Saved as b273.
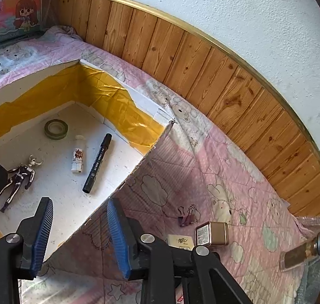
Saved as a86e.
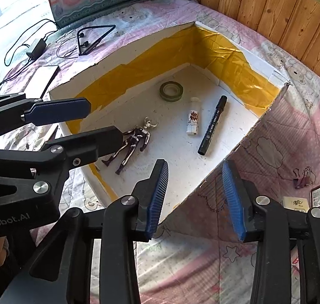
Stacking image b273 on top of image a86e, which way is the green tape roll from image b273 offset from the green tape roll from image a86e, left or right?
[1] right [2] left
[2] left

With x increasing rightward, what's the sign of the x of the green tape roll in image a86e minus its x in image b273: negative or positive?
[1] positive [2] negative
[1] positive

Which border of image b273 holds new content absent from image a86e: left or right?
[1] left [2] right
[2] right

